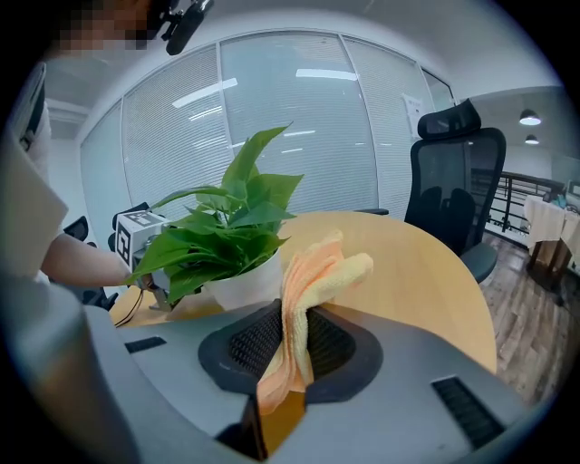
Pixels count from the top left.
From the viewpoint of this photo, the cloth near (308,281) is 9.6 cm away.
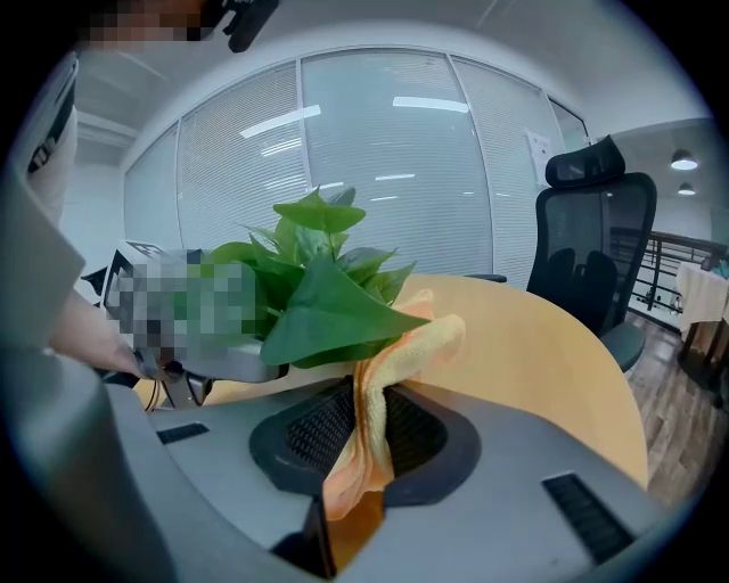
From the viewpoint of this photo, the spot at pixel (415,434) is 6.6 cm away.
